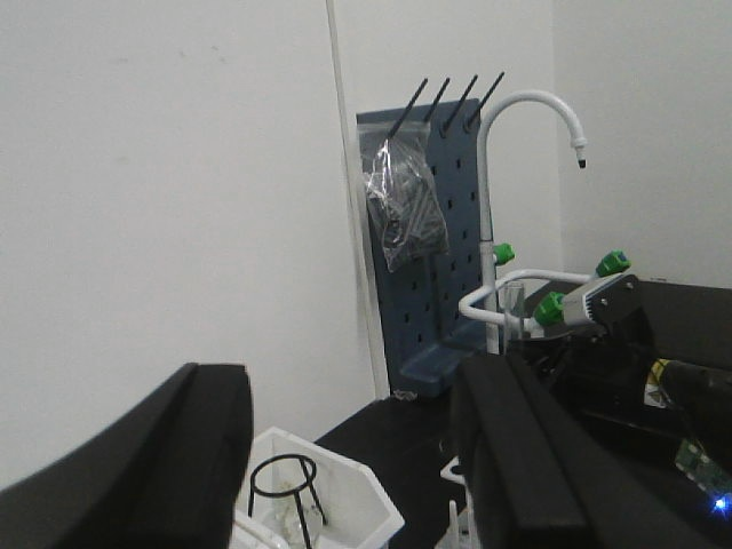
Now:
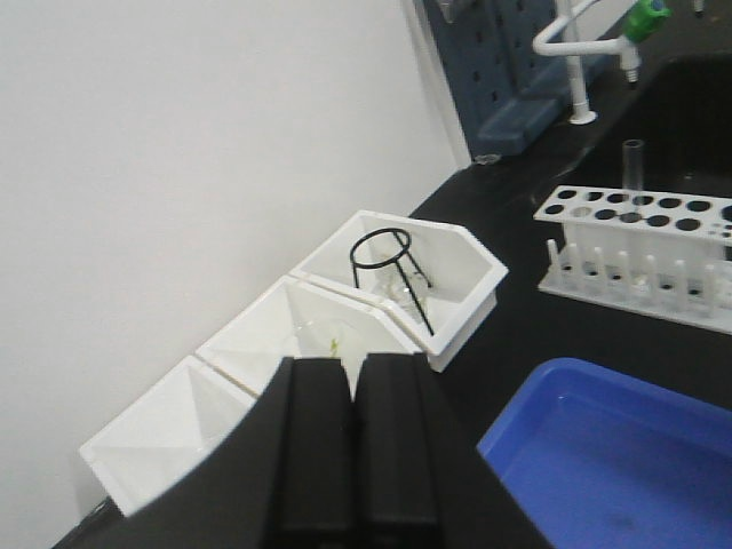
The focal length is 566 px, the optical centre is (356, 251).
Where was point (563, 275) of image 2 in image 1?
[460, 539]
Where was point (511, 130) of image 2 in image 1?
[430, 374]
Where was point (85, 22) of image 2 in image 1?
[66, 207]
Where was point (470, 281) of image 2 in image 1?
[366, 529]
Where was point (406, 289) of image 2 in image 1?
[300, 525]
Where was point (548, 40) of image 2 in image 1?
[472, 303]
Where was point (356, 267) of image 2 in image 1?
[254, 491]
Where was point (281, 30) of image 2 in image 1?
[242, 246]
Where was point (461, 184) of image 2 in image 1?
[376, 416]
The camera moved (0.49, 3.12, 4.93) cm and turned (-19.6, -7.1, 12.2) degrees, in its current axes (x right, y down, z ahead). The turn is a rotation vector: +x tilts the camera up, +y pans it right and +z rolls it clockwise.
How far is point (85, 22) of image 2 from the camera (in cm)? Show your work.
Same point in image 1: (66, 207)
Lens distortion: small
With the camera's turn undone = (66, 207) rotated by (19.6, 7.1, -12.2) degrees = (110, 67)
Parallax in y = 67 - 22 = 45 px
Pixels from centre = 67 - 251 = -184 px
Depth = (focal length × move down - pixels from centre × move ahead) / parallax = (566 × 3.12 - (-184) × 4.93) / 45 = (1765.92 - (-907.12)) / 45 = 2673.04 / 45 = 59.4 cm
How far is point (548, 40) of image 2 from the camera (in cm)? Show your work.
Same point in image 1: (472, 303)
Lens distortion: small
With the camera's turn undone = (472, 303) rotated by (19.6, 7.1, -12.2) degrees = (541, 70)
Parallax in y = 70 - 40 = 30 px
Pixels from centre = 70 - 251 = -181 px
Depth = (focal length × move down - pixels from centre × move ahead) / parallax = (566 × 3.12 - (-181) × 4.93) / 30 = (1765.92 - (-892.33)) / 30 = 2658.25 / 30 = 88.6 cm
